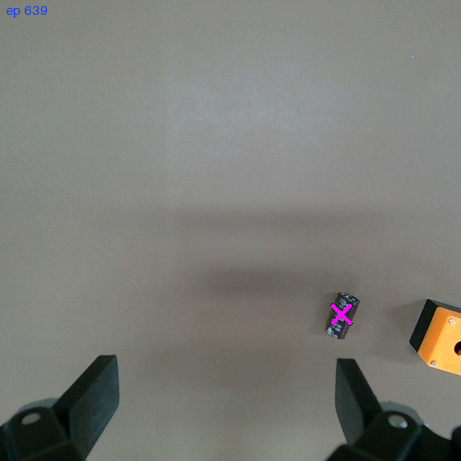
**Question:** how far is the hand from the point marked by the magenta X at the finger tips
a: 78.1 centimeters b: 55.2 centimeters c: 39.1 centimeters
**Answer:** c: 39.1 centimeters

